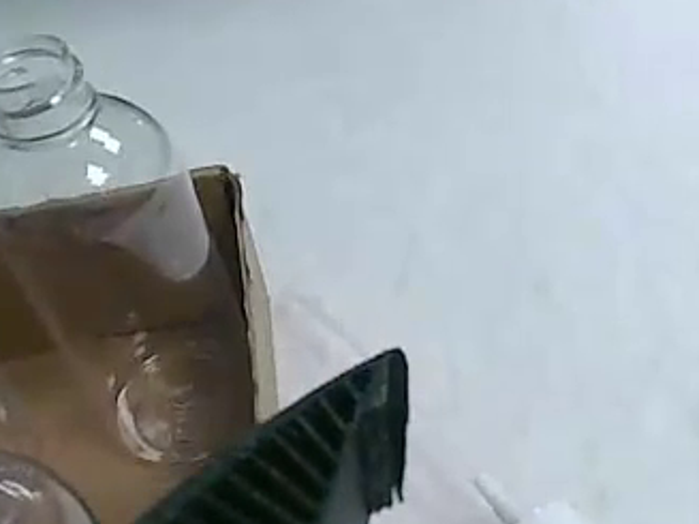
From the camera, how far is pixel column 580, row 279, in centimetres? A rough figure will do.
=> Its depth is about 28 centimetres.
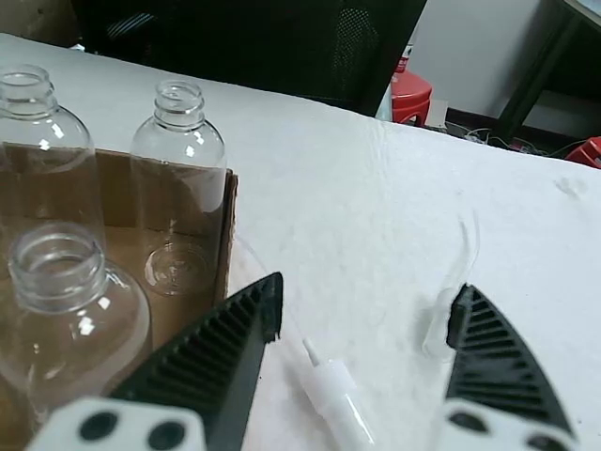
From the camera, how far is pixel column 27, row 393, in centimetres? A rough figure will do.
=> Its depth is about 11 centimetres.
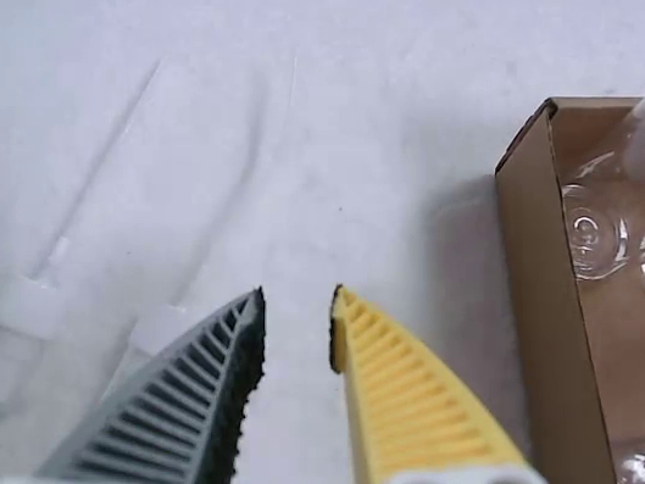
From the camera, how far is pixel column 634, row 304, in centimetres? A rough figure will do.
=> Its depth is about 22 centimetres.
